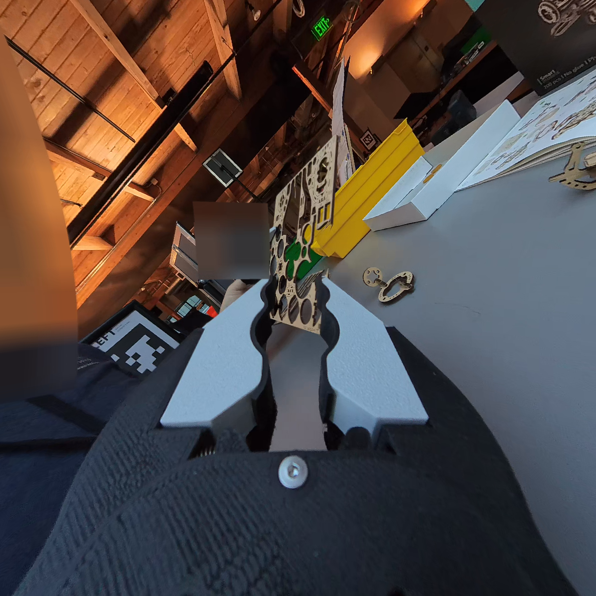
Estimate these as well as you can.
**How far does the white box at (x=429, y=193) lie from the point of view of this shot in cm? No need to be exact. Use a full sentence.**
The picture puts the white box at (x=429, y=193) at a depth of 32 centimeters.

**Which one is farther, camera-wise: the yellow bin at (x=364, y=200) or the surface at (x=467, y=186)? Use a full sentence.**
From the camera's viewpoint, the farther of the yellow bin at (x=364, y=200) and the surface at (x=467, y=186) is the yellow bin at (x=364, y=200).

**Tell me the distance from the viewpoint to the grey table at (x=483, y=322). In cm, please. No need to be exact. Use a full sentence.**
As far as I can tell, the grey table at (x=483, y=322) is 15 centimeters from the camera.

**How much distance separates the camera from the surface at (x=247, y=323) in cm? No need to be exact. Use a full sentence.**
The surface at (x=247, y=323) is at a depth of 10 centimeters.

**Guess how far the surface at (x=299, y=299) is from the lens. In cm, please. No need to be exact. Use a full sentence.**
The z-distance from the camera to the surface at (x=299, y=299) is 24 centimeters.

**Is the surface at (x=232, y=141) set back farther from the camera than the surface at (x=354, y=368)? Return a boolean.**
true

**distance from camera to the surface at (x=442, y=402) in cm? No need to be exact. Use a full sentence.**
The camera is separated from the surface at (x=442, y=402) by 7 centimeters.

